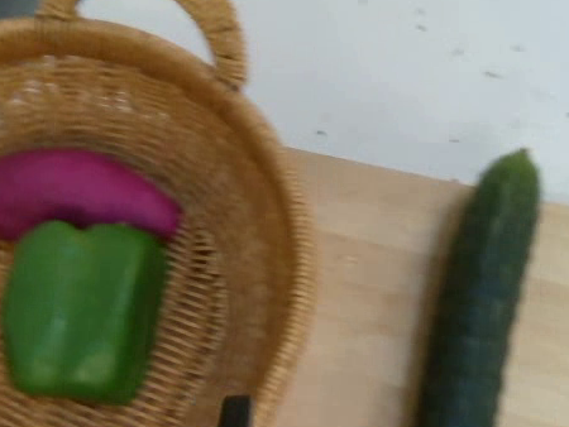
After trading the spots of the cucumber and the purple sweet potato, which way would the cucumber have moved in the picture, left or right?
a: left
b: right
a
If this photo were flipped top to bottom, would the purple sweet potato appear to the right or left of the cucumber?
a: left
b: right
a
